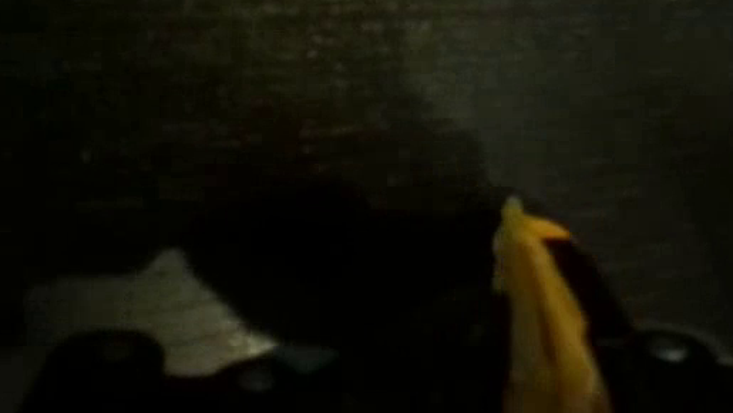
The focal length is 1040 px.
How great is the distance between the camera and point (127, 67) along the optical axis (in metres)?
0.139

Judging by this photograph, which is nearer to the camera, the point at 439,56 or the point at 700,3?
the point at 439,56

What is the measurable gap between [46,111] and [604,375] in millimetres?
80

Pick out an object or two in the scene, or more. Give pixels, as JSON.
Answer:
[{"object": "snack", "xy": [547, 403]}]

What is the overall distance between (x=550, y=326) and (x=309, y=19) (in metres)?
0.055

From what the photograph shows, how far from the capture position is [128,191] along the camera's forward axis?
0.478 ft

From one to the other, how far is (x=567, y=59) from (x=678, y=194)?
41 mm

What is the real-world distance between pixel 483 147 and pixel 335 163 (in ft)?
0.089

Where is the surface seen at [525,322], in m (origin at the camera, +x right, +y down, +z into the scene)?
(0.022, 0.016, 0.147)

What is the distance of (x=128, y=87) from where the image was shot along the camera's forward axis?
5.54 inches

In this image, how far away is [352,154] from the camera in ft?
0.528

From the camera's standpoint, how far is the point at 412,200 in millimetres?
169

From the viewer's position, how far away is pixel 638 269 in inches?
7.86

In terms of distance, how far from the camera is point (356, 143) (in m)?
0.161

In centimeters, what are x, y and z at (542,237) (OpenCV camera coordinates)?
(2.7, 0.5, 16.4)

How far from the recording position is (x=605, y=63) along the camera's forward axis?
178mm
